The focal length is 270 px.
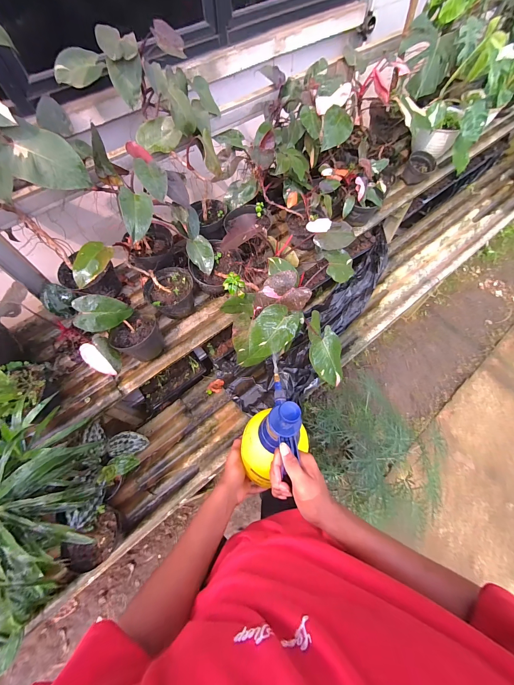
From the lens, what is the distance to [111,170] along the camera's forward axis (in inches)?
30.98

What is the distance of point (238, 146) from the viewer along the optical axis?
104.0 cm

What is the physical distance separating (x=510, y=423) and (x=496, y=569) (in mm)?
650

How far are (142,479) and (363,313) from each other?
123.2 centimetres

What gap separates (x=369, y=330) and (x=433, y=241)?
2.571ft

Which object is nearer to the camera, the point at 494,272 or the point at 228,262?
the point at 228,262

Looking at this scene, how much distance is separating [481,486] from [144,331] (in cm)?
168.5

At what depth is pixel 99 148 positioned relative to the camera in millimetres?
742

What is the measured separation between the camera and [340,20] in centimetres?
139.3

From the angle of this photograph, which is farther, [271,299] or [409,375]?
[409,375]

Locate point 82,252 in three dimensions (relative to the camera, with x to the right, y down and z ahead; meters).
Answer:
(-0.501, -0.261, 0.748)

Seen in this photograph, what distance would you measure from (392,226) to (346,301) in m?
0.527

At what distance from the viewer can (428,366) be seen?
1657 millimetres

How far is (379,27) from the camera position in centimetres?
163.3

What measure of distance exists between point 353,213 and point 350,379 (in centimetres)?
93.7

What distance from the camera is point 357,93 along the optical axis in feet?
3.609

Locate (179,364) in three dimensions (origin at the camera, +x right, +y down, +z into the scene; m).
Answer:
(-0.354, 0.093, 1.227)

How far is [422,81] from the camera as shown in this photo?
125.5cm

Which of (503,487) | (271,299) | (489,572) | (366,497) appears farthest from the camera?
(503,487)

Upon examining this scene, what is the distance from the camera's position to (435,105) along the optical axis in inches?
45.53

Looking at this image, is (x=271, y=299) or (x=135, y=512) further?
(x=135, y=512)

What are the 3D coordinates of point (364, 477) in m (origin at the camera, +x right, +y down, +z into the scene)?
(0.325, 0.406, 0.867)

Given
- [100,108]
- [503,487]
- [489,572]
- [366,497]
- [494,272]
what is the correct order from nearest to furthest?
[366,497]
[100,108]
[489,572]
[503,487]
[494,272]
